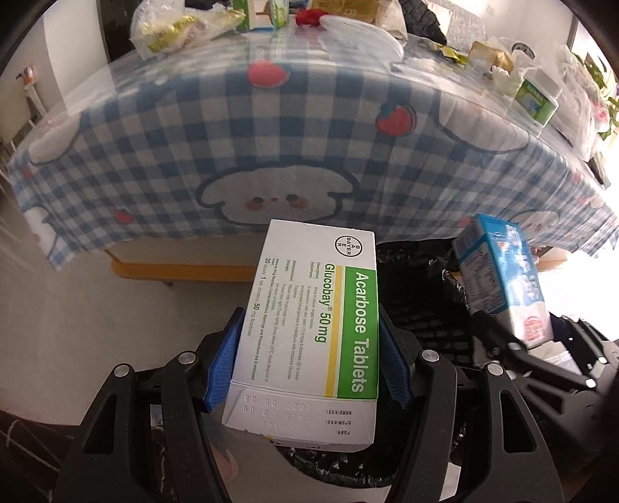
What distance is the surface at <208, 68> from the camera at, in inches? The camera is separated from the surface at <208, 68> by 3.7 in.
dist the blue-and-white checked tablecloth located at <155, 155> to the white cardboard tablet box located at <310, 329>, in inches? The segment joining the blue-and-white checked tablecloth located at <155, 155> and the white cardboard tablet box located at <310, 329> has a length of 5.9 in.
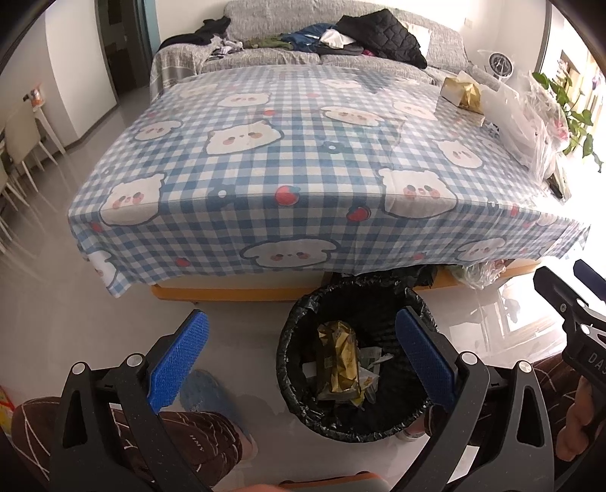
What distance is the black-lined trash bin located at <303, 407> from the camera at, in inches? The camera is separated from the black-lined trash bin located at <303, 407> by 11.1 in.
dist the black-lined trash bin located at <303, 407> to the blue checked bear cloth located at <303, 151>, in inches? The segment joining the black-lined trash bin located at <303, 407> and the blue checked bear cloth located at <303, 151> has a length of 13.6 in.
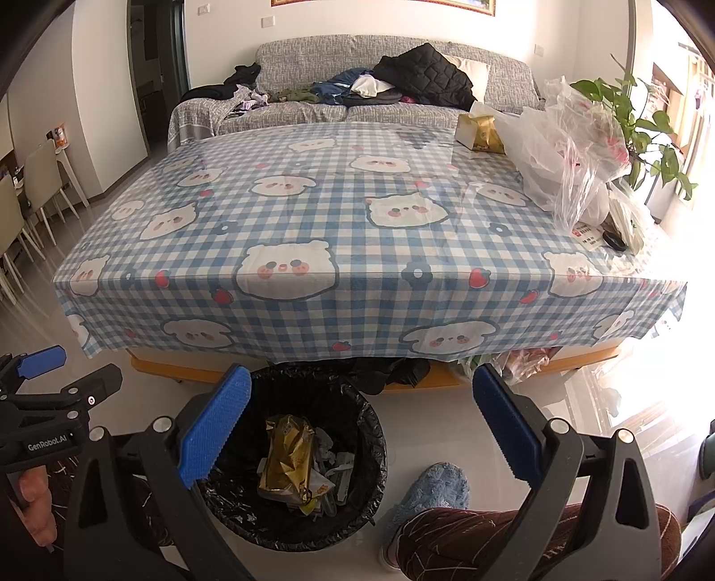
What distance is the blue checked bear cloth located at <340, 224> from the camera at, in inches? The camera is separated from the blue checked bear cloth located at <340, 224> by 12.0 in.
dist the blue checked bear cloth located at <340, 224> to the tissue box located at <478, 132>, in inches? The segment joining the blue checked bear cloth located at <340, 224> and the tissue box located at <478, 132> has a length of 16.8 in.
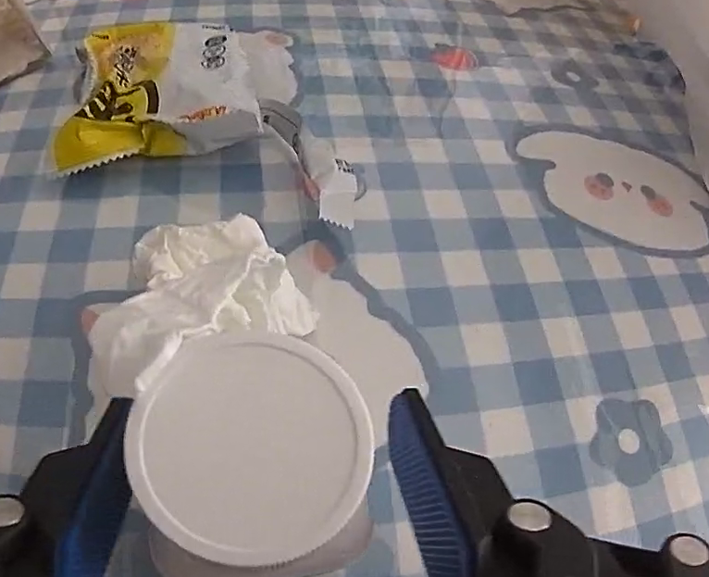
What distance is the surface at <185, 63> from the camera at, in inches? The camera is separated from the surface at <185, 63> by 8.5 in.
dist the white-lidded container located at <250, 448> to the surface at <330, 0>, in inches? The segment joining the white-lidded container located at <250, 448> and the surface at <330, 0> has a length of 11.2 in.
